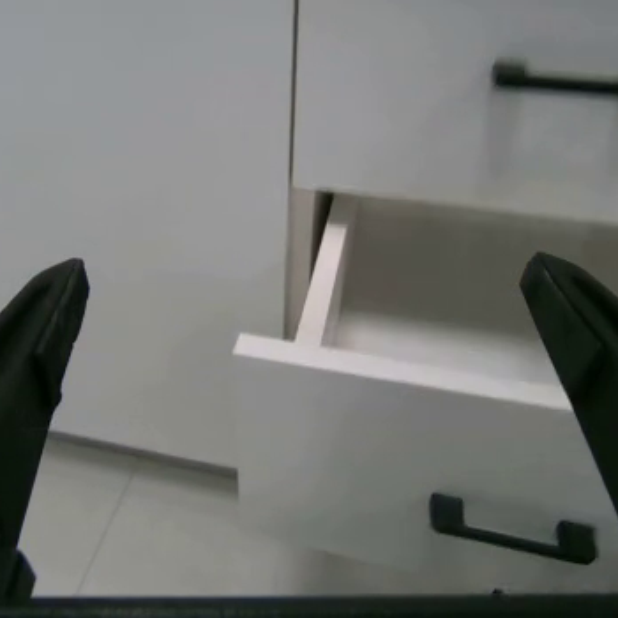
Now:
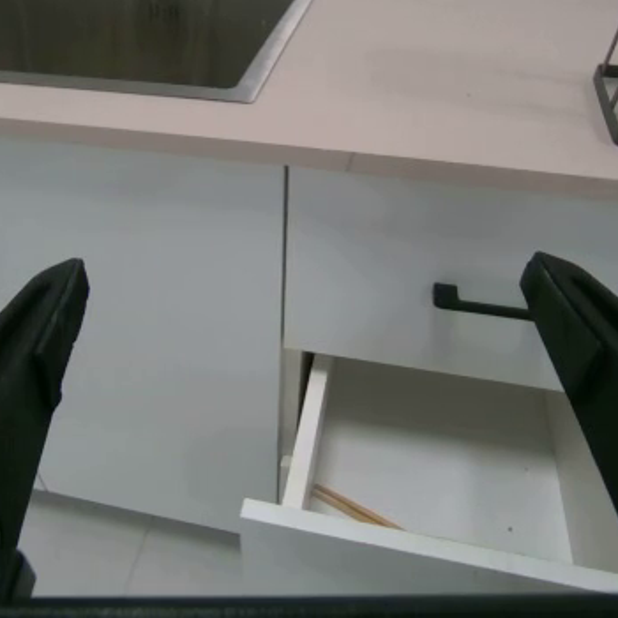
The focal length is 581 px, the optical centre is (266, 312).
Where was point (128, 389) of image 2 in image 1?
[101, 266]
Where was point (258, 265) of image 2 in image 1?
[261, 50]
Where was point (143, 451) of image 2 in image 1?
[123, 358]
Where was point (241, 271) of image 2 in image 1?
[238, 62]
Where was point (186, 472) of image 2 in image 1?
[174, 386]
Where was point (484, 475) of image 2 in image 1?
[540, 371]
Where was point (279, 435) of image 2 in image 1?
[284, 325]
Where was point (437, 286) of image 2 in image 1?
[498, 61]
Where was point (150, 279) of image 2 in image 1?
[124, 89]
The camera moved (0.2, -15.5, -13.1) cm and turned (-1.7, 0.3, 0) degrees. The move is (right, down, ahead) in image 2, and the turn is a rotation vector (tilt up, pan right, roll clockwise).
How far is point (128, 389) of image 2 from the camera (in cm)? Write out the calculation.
In image 1: (101, 266)
Lens distortion: small
With the camera's turn undone = (101, 266) rotated by (1.7, -0.3, 0) degrees = (97, 249)
Shift in y = 249 - 389 = -140 px
Pixels from centre = 249 - 312 = -63 px
Depth = (focal length * move down - pixels from centre * move ahead) / shift = (581 * (-15.5) - (-63) * (-13.1)) / (-140) = (-9005.5 - 825.3) / (-140) = -9830.8 / (-140) = 70.2 cm
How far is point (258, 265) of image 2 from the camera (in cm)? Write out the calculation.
In image 1: (261, 50)
Lens distortion: small
With the camera's turn undone = (261, 50) rotated by (1.7, -0.3, 0) degrees = (258, 29)
Shift in y = 29 - 265 = -236 px
Pixels from centre = 29 - 312 = -283 px
Depth = (focal length * move down - pixels from centre * move ahead) / shift = (581 * (-15.5) - (-283) * (-13.1)) / (-236) = (-9005.5 - 3707.3) / (-236) = -12712.8 / (-236) = 53.9 cm
